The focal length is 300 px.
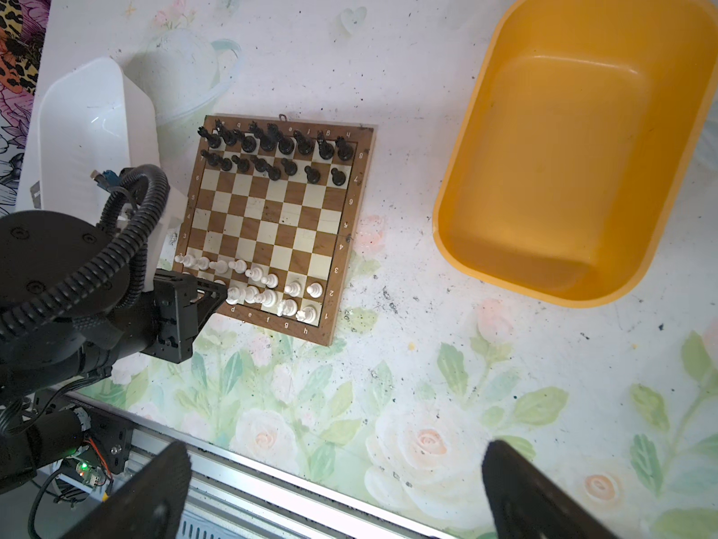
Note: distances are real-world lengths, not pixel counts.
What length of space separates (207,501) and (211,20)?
0.626m

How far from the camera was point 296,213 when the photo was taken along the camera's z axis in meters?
0.364

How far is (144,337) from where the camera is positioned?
0.763 feet

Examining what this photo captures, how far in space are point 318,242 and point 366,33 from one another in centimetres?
25.1

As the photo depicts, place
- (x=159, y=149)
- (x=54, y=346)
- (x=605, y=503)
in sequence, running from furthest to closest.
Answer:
(x=159, y=149) → (x=605, y=503) → (x=54, y=346)

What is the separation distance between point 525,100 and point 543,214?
0.374ft

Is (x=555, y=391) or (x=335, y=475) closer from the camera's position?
(x=555, y=391)

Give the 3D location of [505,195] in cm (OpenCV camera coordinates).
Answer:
(15.0, -7.1, 32.9)

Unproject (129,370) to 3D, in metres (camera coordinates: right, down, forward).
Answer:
(-0.338, 0.138, 0.413)

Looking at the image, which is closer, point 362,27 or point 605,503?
point 605,503

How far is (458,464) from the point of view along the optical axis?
31.2cm

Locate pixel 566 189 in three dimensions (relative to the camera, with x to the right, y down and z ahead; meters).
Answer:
(0.202, -0.072, 0.318)

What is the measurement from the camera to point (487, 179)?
335 mm

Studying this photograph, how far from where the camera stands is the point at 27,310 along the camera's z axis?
0.115 metres

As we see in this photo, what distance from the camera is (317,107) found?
1.283 feet

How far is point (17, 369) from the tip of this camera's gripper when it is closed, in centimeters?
17.1

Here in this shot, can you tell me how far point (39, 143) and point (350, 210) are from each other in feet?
1.515

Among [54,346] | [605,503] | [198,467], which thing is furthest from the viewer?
[198,467]

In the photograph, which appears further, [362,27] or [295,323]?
[362,27]

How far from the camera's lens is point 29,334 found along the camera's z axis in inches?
4.94

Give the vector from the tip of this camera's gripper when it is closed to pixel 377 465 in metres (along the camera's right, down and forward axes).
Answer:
(0.028, 0.149, 0.237)

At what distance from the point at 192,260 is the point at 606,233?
45.7 centimetres

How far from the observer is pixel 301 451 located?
1.141ft

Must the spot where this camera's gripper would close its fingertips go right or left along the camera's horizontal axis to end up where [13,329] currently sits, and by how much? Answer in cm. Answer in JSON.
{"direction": "left", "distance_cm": 13.4}

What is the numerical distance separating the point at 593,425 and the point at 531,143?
0.860ft

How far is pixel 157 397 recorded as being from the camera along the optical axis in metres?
0.398

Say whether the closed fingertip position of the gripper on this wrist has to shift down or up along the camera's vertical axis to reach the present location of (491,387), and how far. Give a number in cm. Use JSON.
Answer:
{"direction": "down", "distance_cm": 5.8}
